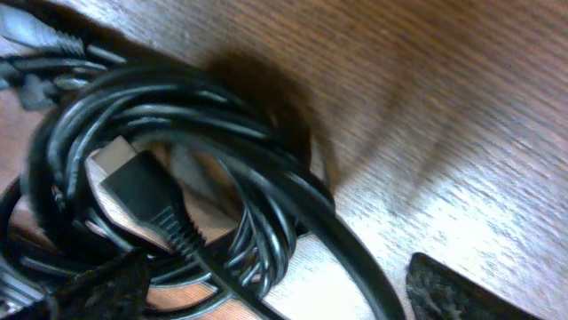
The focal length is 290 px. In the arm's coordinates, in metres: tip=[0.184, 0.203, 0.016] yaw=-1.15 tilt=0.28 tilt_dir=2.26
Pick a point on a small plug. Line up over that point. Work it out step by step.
Small plug: at (24, 30)
Where the gripper would land: (286, 249)
Offset right in the picture ≈ -0.108 m
Offset up in the picture ≈ 0.066 m
Picture right, in the arm's axes = (cos(yaw), sin(yaw)) = (cos(-1.15), sin(-1.15)) = (0.408, -0.913)
Picture up, in the arm's axes = (-sin(yaw), cos(yaw)) = (0.913, 0.408)
Move = offset right × picture right + offset up × picture up = -0.108 × (0.408, -0.913) + 0.066 × (0.913, 0.408) = (0.016, 0.126) m
Goal = tip + move = (0.184, 0.203) + (0.016, 0.126) = (0.200, 0.329) m
Length of the move = √(0.016² + 0.126²) = 0.127 m
Already lined up (within 0.02 m)? 0.127 ≥ 0.02, so no
